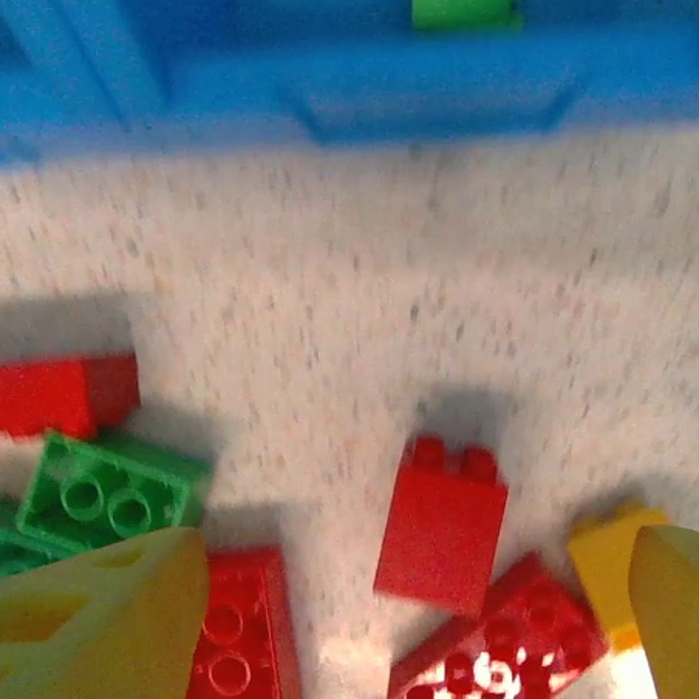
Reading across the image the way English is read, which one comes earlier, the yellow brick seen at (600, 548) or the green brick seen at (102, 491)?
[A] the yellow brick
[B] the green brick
B
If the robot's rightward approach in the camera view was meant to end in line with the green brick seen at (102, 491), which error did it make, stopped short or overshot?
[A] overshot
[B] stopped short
A
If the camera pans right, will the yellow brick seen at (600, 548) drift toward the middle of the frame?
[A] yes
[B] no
A
